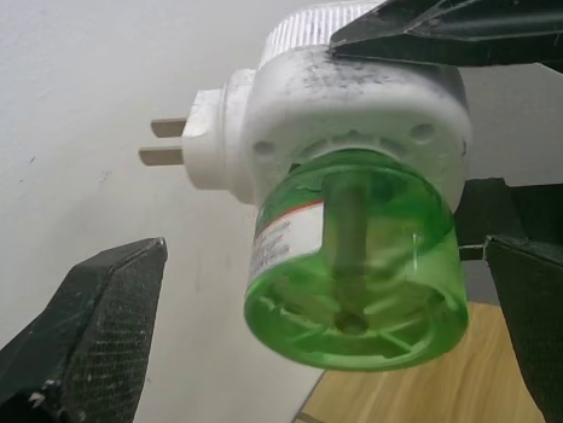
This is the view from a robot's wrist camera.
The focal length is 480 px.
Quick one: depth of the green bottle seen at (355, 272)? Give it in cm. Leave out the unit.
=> 8.3
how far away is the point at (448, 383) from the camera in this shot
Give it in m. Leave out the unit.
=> 0.413
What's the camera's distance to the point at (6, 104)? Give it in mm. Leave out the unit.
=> 155
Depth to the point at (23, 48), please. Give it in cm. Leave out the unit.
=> 15.9
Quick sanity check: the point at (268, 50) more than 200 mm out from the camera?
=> no
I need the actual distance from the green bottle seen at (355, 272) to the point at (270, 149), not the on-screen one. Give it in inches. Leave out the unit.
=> 1.3
